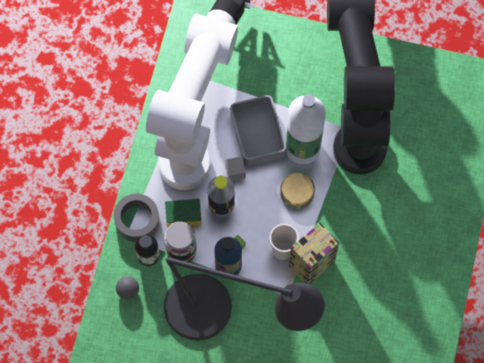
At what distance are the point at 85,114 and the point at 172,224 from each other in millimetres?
1182

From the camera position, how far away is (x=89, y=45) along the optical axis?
15.073 feet

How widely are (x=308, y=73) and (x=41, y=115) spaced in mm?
1149

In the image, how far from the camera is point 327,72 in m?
3.691

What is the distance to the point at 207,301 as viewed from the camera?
3471mm

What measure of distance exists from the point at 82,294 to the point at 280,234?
1.031 meters

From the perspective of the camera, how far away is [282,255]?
11.374 ft

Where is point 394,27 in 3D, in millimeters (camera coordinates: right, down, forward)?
(488, -493, 4619)

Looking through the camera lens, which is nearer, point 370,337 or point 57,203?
point 370,337

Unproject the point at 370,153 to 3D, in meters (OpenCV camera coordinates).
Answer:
(0.317, -0.070, 3.552)

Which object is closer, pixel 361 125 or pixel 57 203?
pixel 361 125

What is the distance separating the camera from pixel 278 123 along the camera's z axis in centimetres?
359.3

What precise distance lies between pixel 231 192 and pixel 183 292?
0.883 ft

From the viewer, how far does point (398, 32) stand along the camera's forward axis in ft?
15.133

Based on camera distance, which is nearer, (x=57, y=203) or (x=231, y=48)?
(x=231, y=48)

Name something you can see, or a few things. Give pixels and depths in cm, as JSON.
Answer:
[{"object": "box", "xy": [313, 253], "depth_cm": 336.0}]

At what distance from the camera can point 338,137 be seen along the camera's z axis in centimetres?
359.4

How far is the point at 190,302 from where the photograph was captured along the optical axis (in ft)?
11.385
